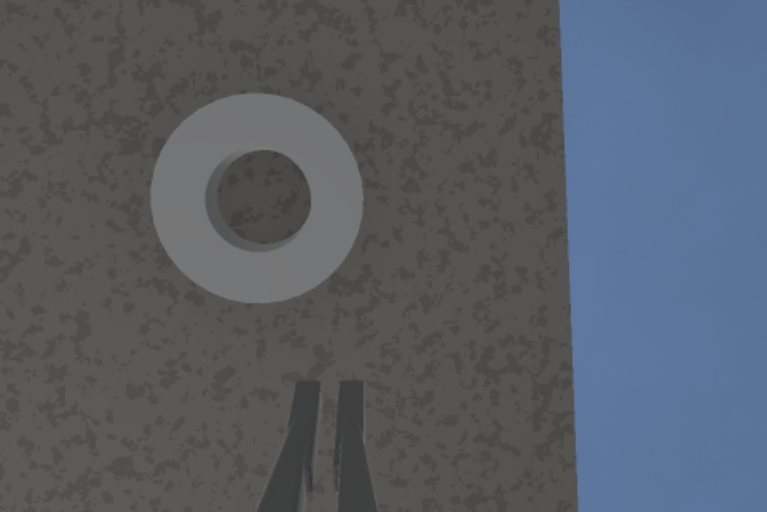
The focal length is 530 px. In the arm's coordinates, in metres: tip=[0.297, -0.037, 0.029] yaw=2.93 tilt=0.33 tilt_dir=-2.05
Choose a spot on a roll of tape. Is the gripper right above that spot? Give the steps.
Roll of tape: pixel (203, 220)
Going straight down, the gripper lands at: (327, 322)
Offset right in the picture ≈ -0.037 m
Offset up in the picture ≈ 0.039 m
Picture right, in the arm's axes = (cos(yaw), sin(yaw)) = (cos(2.93), sin(2.93)) = (-0.978, 0.210)
Picture up, in the arm's axes = (-sin(yaw), cos(yaw)) = (-0.210, -0.978)
Move = offset right × picture right + offset up × picture up = -0.037 × (-0.978, 0.210) + 0.039 × (-0.210, -0.978) = (0.028, -0.046) m
Goal = tip + move = (0.297, -0.037) + (0.028, -0.046) = (0.325, -0.083) m
Length of the move = √(0.028² + (-0.046)²) = 0.054 m
Lined up (within 0.02 m)? 0.054 ≥ 0.02, so no
